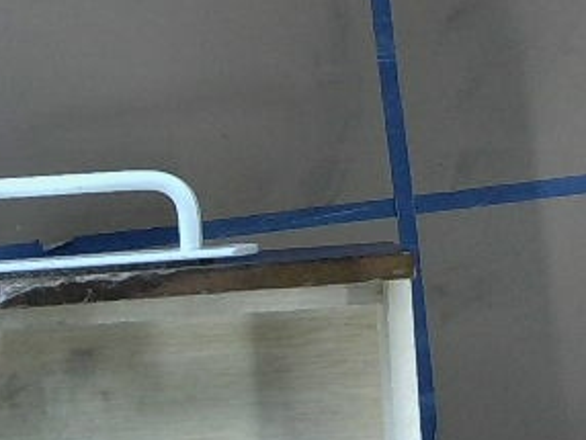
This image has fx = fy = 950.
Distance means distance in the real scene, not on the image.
I'm wondering how far the spot at pixel (449, 123) is from the spot at pixel (148, 404). 8.4 inches
How much farther from the viewer is the spot at pixel (449, 123) than the spot at pixel (148, 404)? 3.9 inches
The spot at pixel (74, 152) further away than the spot at pixel (31, 297)? Answer yes or no. yes
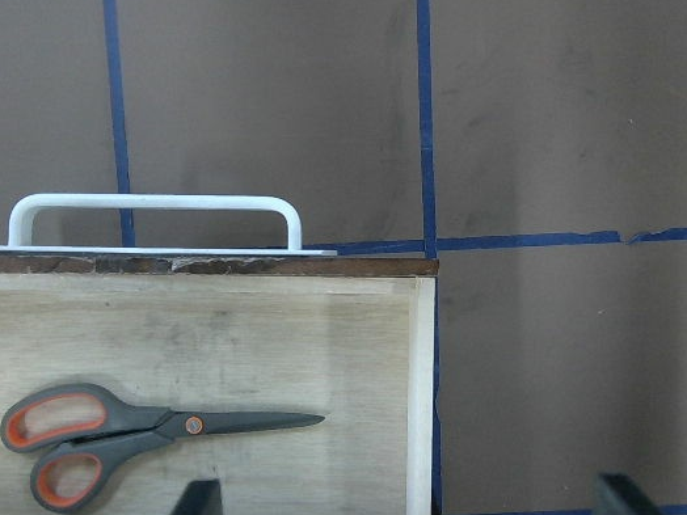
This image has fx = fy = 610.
I'm wondering how far the spot at pixel (345, 41) is from the spot at pixel (612, 492). 16.4 inches
The spot at pixel (612, 492) further away than the spot at pixel (345, 41)? Answer yes or no. no
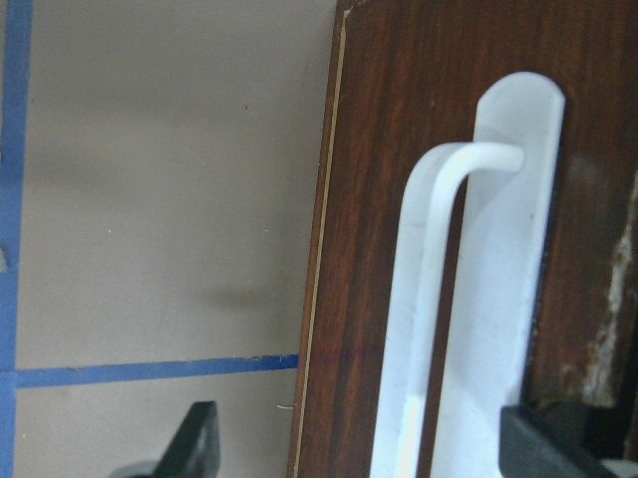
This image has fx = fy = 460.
I'm wondering how far the spot at pixel (275, 321) is from the spot at pixel (486, 395). 6.8 inches
The spot at pixel (530, 122) further away than the spot at pixel (275, 321)? Answer yes or no. no
